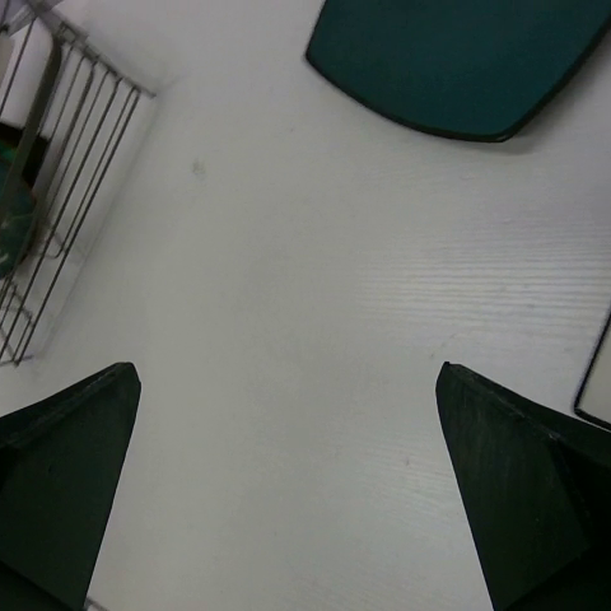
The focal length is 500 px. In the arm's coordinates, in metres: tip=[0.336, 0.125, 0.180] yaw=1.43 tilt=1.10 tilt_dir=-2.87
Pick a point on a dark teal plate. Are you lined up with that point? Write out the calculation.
Dark teal plate: at (461, 57)
Going straight down, the gripper lands at: (480, 362)
Gap right in the picture ≈ 0.004 m
Gap up in the picture ≈ 0.174 m
Picture right, in the arm's axes = (cos(yaw), sin(yaw)) = (cos(1.43), sin(1.43)) = (0.140, 0.990)
Picture up, in the arm's axes = (-sin(yaw), cos(yaw)) = (-0.990, 0.140)
Move = gap right × picture right + gap up × picture up = 0.004 × (0.140, 0.990) + 0.174 × (-0.990, 0.140) = (-0.172, 0.028) m
New position = tip + move = (0.336, 0.125) + (-0.172, 0.028) = (0.164, 0.153) m
Distance to move = √((-0.172)² + 0.028²) = 0.174 m
Lined up (within 0.02 m)? 0.174 ≥ 0.02, so no
